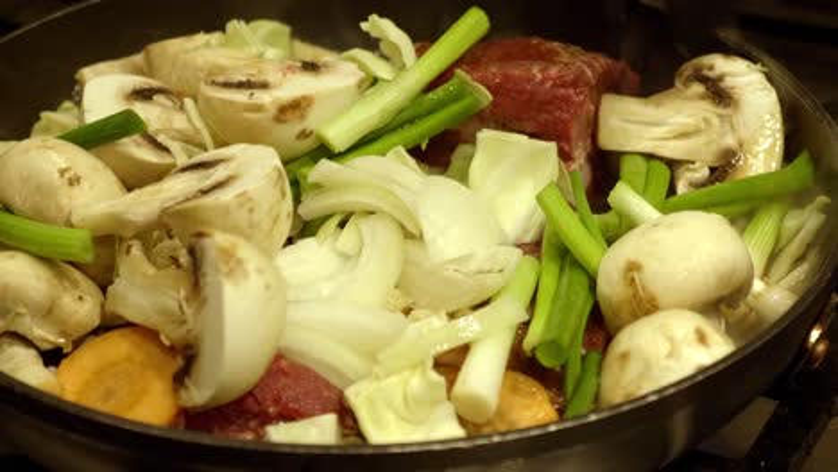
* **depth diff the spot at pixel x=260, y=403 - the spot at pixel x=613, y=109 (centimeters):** -9
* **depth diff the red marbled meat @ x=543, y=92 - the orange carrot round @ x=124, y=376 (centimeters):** 7
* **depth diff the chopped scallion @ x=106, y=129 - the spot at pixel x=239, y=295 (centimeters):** 7
